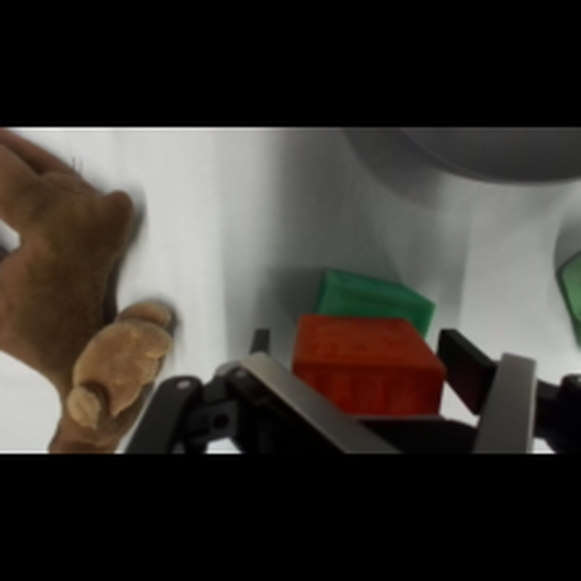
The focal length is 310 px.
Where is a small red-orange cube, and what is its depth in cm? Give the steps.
Location: (367, 367)
Opposite edges: (294, 363), (444, 371)
Span in the image = sqrt((444 - 294)^2 + (371 - 363)^2) = 150 px
True span ≈ 5.4 cm
Depth = focal length * true span / span in the image = 310 * 5.4 / 150 = 11.2 cm
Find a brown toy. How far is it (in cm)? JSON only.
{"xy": [53, 289], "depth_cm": 17.2}
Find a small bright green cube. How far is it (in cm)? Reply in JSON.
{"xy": [341, 294], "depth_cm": 16.2}
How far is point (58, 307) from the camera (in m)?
0.175
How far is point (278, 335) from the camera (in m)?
0.220
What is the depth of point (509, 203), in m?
0.199
